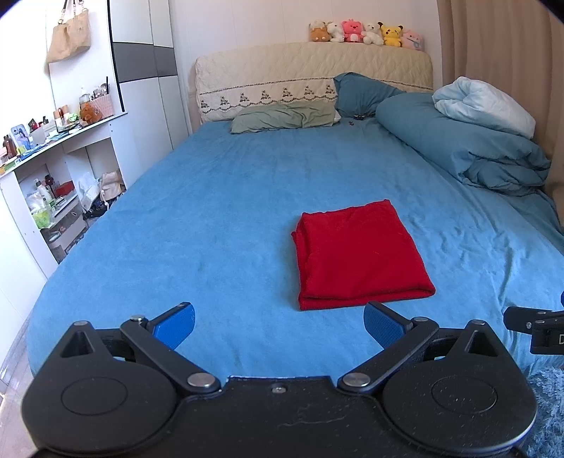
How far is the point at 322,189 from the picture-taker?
723 millimetres

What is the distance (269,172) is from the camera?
85.0cm

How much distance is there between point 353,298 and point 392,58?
1.896m

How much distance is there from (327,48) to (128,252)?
1.796 meters

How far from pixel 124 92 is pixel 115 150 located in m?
0.321

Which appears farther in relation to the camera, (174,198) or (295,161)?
(295,161)

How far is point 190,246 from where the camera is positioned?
55.3 cm

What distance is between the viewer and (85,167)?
44.03 inches

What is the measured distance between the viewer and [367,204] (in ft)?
1.894

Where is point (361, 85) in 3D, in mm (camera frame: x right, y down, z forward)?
(546, -1080, 1470)

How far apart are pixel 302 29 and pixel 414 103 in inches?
42.15

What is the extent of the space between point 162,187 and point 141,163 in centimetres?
54.4

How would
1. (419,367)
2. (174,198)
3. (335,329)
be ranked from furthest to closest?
(174,198) > (335,329) > (419,367)

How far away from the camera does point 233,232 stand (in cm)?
58.3

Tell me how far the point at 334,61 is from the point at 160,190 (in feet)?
4.934

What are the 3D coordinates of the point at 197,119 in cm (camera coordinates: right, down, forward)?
(-64.1, -97.6, 180.8)

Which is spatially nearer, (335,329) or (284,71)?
(335,329)

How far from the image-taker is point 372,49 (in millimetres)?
1405

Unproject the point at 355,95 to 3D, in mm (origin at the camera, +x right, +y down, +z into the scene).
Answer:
(504, -1000, 1498)

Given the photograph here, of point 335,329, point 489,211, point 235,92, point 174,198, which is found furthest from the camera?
point 235,92

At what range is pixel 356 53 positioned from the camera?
1431 millimetres

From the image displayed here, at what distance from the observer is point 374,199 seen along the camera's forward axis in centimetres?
65.1

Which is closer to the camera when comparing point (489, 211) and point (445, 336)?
point (445, 336)
